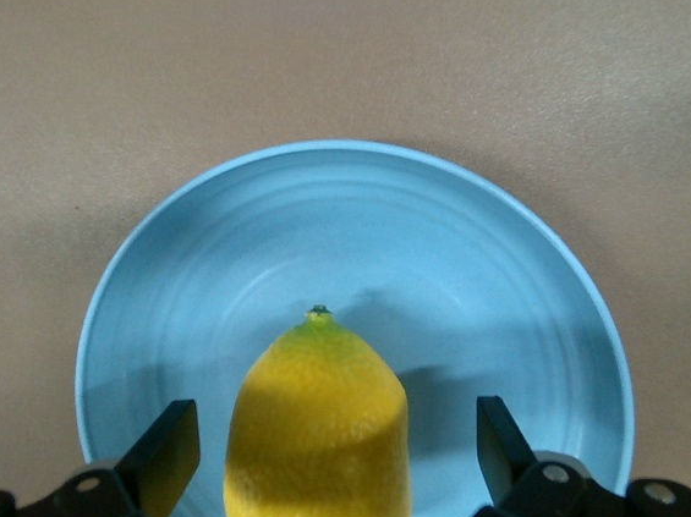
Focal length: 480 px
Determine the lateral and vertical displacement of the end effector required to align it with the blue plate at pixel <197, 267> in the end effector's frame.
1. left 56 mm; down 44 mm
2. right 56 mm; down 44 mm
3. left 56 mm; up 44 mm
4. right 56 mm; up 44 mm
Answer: 3.
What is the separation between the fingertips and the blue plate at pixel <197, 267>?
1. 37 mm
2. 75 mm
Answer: 2.
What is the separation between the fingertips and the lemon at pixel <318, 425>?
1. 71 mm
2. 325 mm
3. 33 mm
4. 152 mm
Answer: 3.
